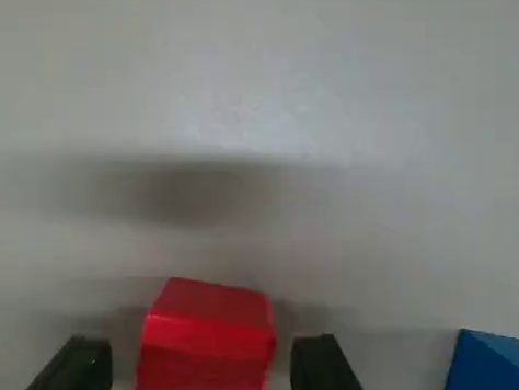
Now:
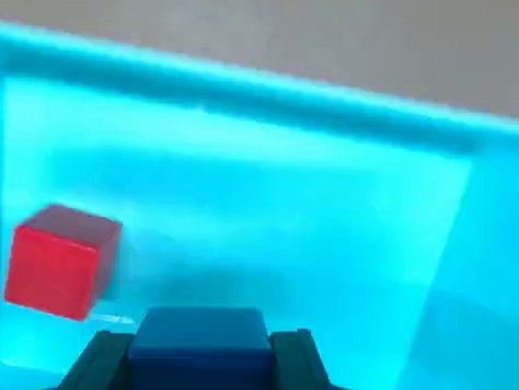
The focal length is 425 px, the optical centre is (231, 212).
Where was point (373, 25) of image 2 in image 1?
out of view
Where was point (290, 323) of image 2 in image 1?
out of view
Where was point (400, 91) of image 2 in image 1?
out of view
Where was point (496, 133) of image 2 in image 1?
out of view
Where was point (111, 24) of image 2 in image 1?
out of view
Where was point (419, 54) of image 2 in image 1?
out of view
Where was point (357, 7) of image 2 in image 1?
out of view
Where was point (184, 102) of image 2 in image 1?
out of view
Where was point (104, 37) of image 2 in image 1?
out of view
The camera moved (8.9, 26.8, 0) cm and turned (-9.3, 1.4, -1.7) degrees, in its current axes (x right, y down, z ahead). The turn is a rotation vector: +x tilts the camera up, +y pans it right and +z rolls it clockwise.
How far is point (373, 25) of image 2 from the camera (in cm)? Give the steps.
Same point in image 1: out of view, so can't triangulate
Depth: about 25.2 cm
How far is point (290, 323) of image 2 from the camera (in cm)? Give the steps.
Same point in image 1: out of view, so can't triangulate
Depth: about 30.4 cm
